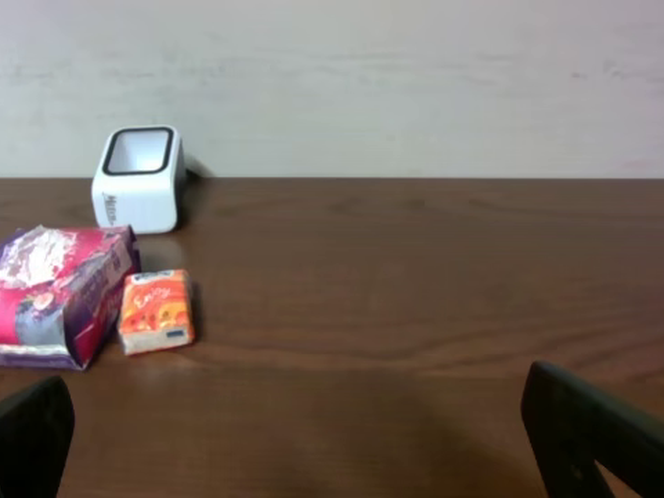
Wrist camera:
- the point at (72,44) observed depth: 51.4 centimetres.
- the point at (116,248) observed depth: 34.8 centimetres.
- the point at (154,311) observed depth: 32.2 centimetres.
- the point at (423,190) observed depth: 58.0 centimetres.
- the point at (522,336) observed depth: 35.4 centimetres.
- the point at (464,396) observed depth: 30.4 centimetres.
